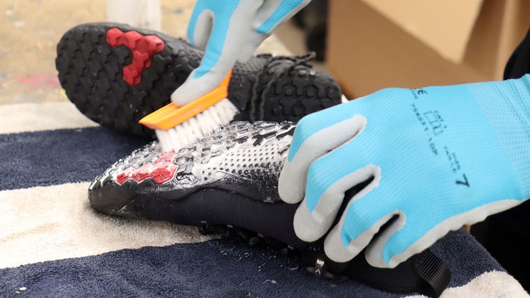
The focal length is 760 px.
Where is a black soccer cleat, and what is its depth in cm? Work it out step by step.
Position in the image: (164, 65)
Opposite edges: (56, 65), (340, 92)
Size in pixels = sqrt((340 - 56)^2 + (92 - 65)^2) = 285 px
Real size: about 25.3 cm
Depth = focal length * real size / size in pixels = 760 * 25.3 / 285 = 67.5 cm
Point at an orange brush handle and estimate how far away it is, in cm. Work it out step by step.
Position in the image: (185, 111)
Opposite edges: (147, 126), (228, 87)
Size in pixels = sqrt((228 - 147)^2 + (126 - 87)^2) = 90 px
Real size: about 7.0 cm
Depth = focal length * real size / size in pixels = 760 * 7.0 / 90 = 59.1 cm
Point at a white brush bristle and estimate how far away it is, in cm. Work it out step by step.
Position in the image: (198, 126)
Opposite edges: (160, 143), (236, 107)
Size in pixels = sqrt((236 - 160)^2 + (143 - 107)^2) = 84 px
Real size: about 6.6 cm
Depth = focal length * real size / size in pixels = 760 * 6.6 / 84 = 59.7 cm
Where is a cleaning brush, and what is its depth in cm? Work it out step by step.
Position in the image: (192, 118)
Opposite edges: (156, 133), (230, 102)
Size in pixels = sqrt((230 - 156)^2 + (133 - 102)^2) = 80 px
Real size: about 6.3 cm
Depth = focal length * real size / size in pixels = 760 * 6.3 / 80 = 59.9 cm
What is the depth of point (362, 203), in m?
0.447
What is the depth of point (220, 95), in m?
0.609
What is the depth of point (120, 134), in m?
0.716
